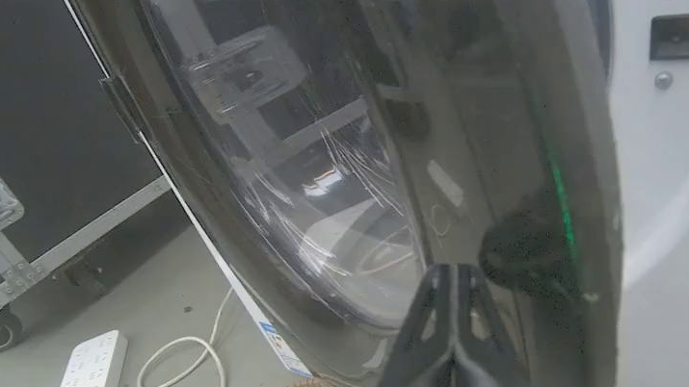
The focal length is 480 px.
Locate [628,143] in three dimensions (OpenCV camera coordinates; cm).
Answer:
(16.7, -3.2, 25.9)

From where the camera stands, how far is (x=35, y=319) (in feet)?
4.049

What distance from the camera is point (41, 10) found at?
1.041 m

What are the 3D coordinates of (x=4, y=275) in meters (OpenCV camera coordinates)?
(-0.639, 0.161, 1.007)

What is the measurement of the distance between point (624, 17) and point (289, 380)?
0.698m

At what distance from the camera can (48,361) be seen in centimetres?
105.2

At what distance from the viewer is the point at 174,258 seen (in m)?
1.273

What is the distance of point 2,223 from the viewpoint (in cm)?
100.3

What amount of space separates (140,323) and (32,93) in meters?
0.488

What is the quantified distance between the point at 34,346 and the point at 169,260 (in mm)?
325

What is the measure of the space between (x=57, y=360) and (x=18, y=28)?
0.643m

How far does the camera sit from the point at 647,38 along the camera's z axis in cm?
22.8

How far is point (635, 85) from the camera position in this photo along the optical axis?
0.242 metres

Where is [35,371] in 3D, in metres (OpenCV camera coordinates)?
(-0.620, 0.362, 1.037)

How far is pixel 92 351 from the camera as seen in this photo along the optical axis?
0.974m

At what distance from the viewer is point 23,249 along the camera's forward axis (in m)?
1.033

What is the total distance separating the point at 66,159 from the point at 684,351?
1.145 metres
